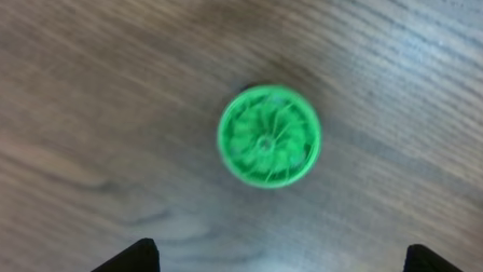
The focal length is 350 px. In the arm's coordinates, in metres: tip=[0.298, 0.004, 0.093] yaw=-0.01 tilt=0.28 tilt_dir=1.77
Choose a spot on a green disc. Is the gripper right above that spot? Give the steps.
Green disc: at (268, 130)
Going straight down, the gripper lands at: (291, 173)
Offset right in the picture ≈ -0.011 m
Offset up in the picture ≈ 0.021 m
Picture right, in the arm's axes = (cos(yaw), sin(yaw)) = (cos(-0.01), sin(-0.01)) = (1.000, -0.010)
Picture up, in the arm's axes = (-sin(yaw), cos(yaw)) = (0.010, 1.000)
Move = offset right × picture right + offset up × picture up = -0.011 × (1.000, -0.010) + 0.021 × (0.010, 1.000) = (-0.011, 0.021) m
New position = tip + move = (0.298, 0.004) + (-0.011, 0.021) = (0.287, 0.025) m
Distance to move = √((-0.011)² + 0.021²) = 0.024 m
Lined up (within 0.02 m)? 0.024 ≥ 0.02, so no
